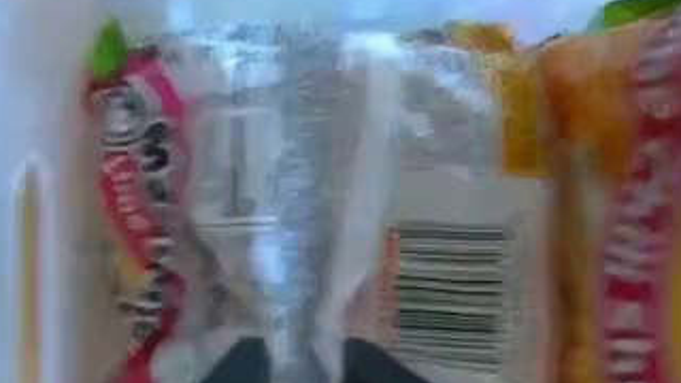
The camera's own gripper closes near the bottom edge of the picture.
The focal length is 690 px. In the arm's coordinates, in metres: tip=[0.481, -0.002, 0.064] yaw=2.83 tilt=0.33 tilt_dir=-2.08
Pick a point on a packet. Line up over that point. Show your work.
Packet: at (252, 228)
Going straight down, the gripper lands at: (290, 340)
Offset right in the picture: about -0.007 m
Offset up in the picture: about 0.022 m
Picture right, in the arm's axes = (cos(yaw), sin(yaw)) = (cos(2.83), sin(2.83)) = (-0.952, 0.307)
Picture up, in the arm's axes = (-sin(yaw), cos(yaw)) = (-0.307, -0.952)
Move = offset right * picture right + offset up * picture up = -0.007 * (-0.952, 0.307) + 0.022 * (-0.307, -0.952) = (0.000, -0.023) m
New position = tip + move = (0.481, -0.002) + (0.000, -0.023) = (0.481, -0.025) m
Length of the move = sqrt(0.000^2 + (-0.023)^2) = 0.023 m
Lined up already (within 0.02 m)? 0.023 >= 0.02, so no
